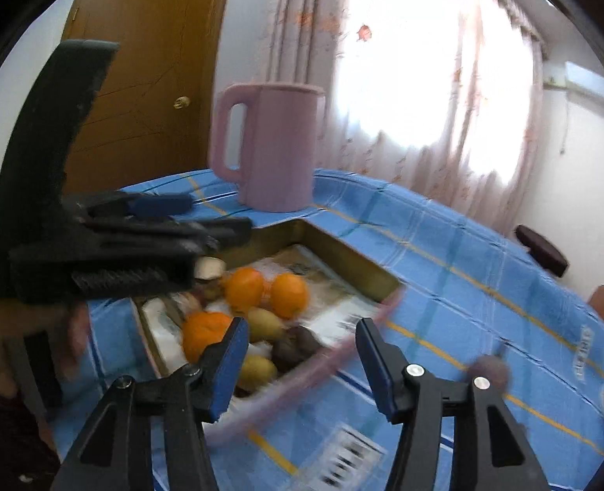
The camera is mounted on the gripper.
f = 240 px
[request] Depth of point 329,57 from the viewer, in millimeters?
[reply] Looks like 759 mm.
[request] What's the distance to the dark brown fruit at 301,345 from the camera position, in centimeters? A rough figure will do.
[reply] Around 15 cm.
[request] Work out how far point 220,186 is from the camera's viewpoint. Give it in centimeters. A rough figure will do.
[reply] The camera is 43 cm from point 220,186.
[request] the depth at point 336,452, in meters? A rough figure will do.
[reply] 0.11 m.
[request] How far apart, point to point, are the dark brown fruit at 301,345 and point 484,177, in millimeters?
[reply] Looks like 1880 mm.
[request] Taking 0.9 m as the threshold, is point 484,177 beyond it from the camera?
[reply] yep
